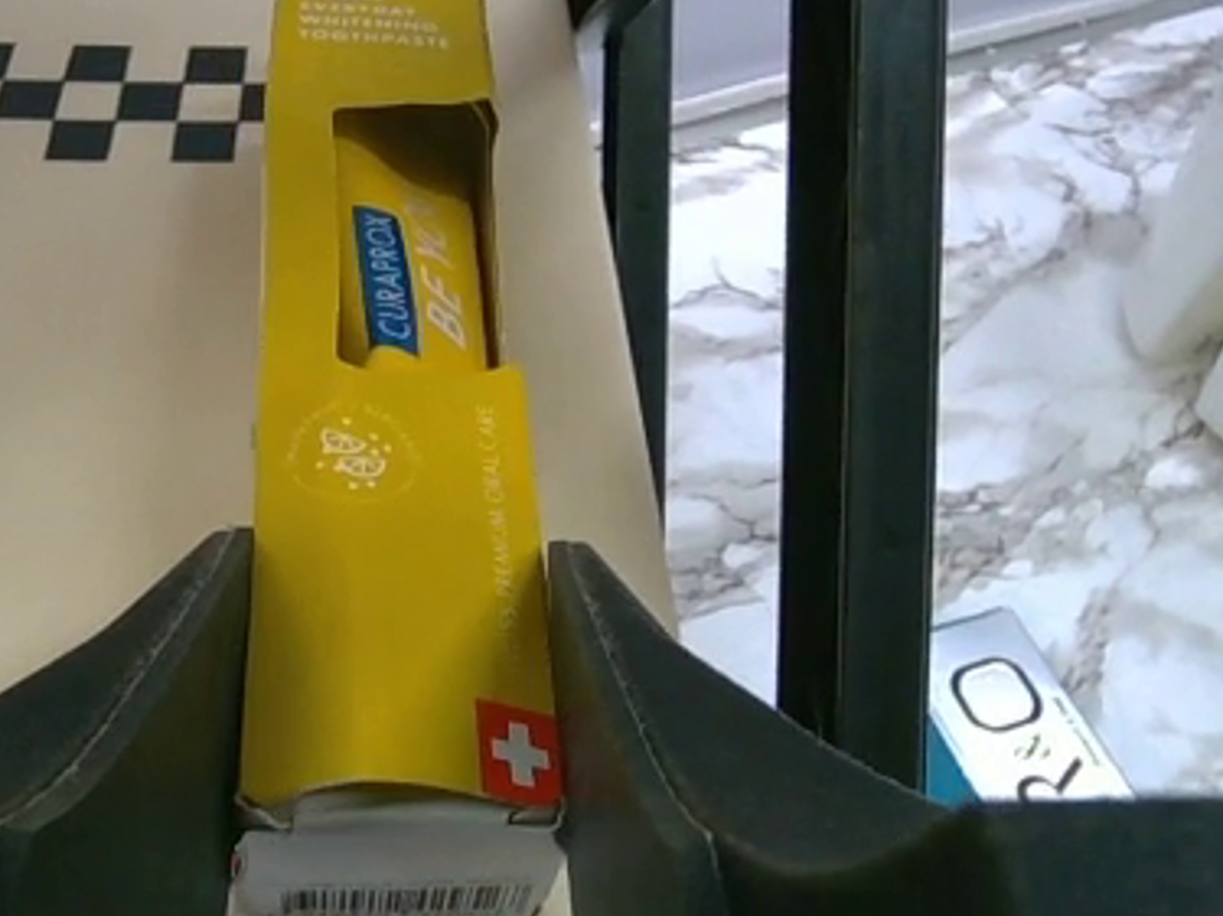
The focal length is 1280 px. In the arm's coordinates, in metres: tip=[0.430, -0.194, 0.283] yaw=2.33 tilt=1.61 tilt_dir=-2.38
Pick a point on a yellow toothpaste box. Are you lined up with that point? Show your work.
Yellow toothpaste box: at (402, 770)
Going straight down, the gripper lands at: (410, 574)
Gap right in the picture ≈ 0.000 m
Gap up in the picture ≈ -0.032 m
Picture right, in the arm's axes = (cos(yaw), sin(yaw)) = (cos(2.33), sin(2.33)) = (-0.688, 0.725)
Picture up, in the arm's axes = (-sin(yaw), cos(yaw)) = (-0.725, -0.688)
Move = gap right × picture right + gap up × picture up = 0.000 × (-0.688, 0.725) + (-0.032) × (-0.725, -0.688) = (0.023, 0.022) m
Target = tip + move = (0.430, -0.194) + (0.023, 0.022) = (0.453, -0.172) m
Distance to move = √(0.023² + 0.022²) = 0.032 m
Lined up (within 0.02 m)? 0.032 ≥ 0.02, so no
